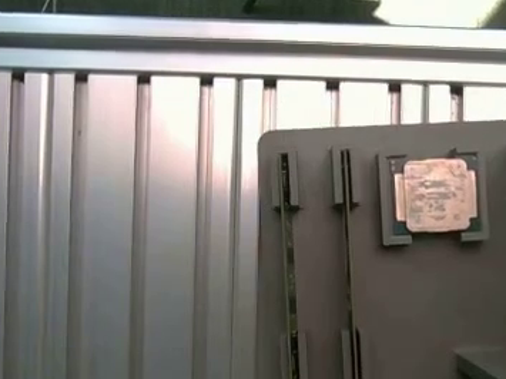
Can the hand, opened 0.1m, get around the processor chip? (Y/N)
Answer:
Y
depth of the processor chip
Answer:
0.336m
